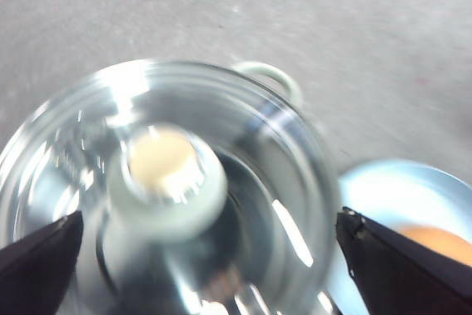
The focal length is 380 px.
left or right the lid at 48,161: Left
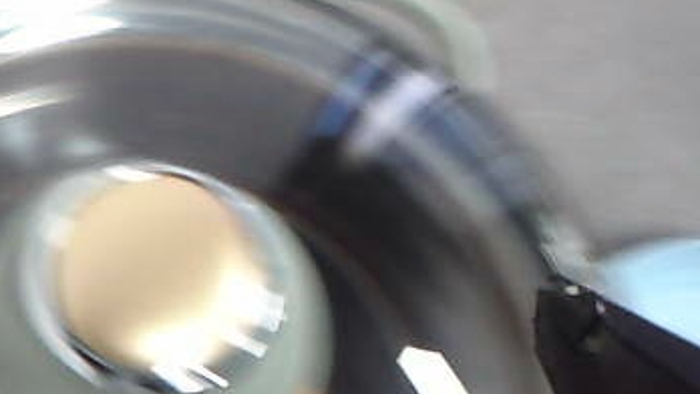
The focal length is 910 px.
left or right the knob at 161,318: Left
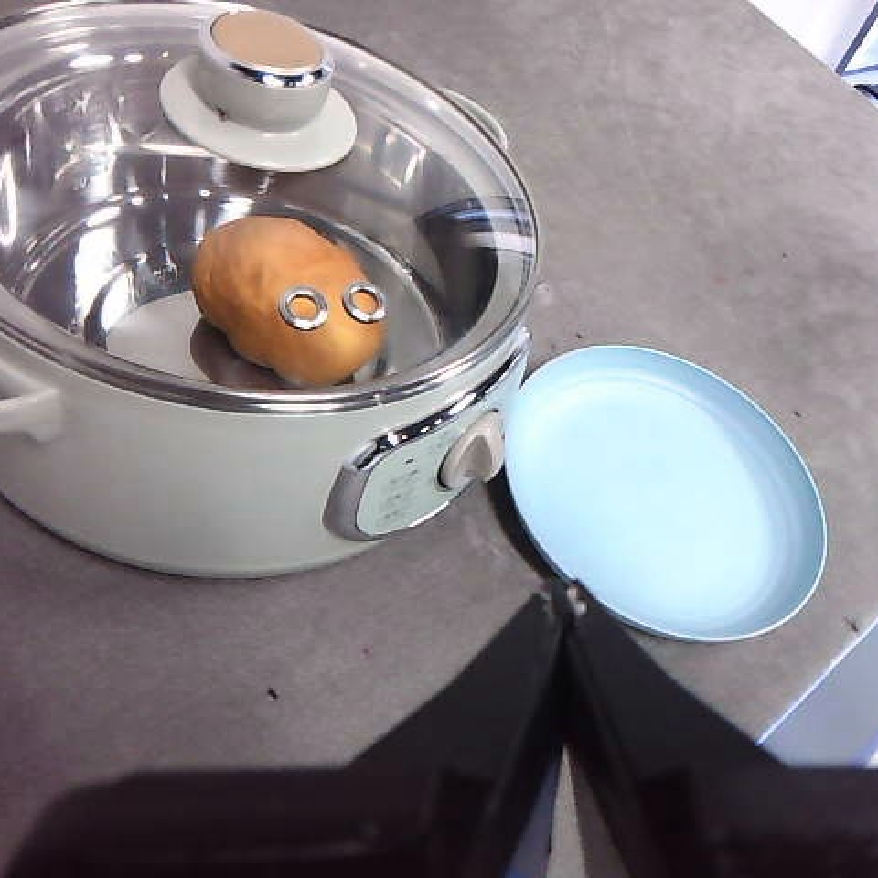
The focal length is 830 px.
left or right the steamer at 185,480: Left
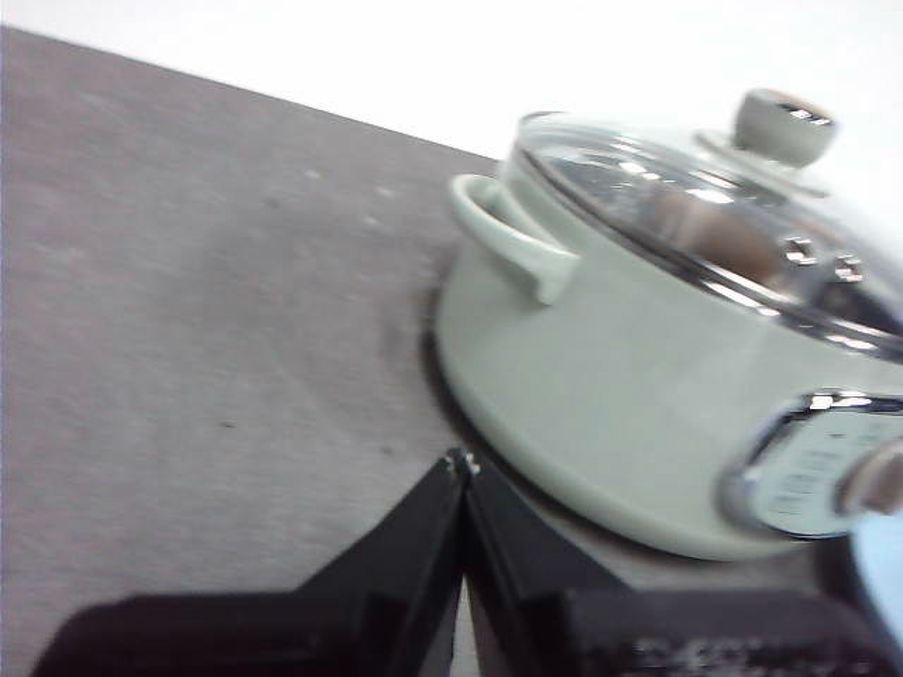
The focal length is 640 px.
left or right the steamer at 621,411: Right
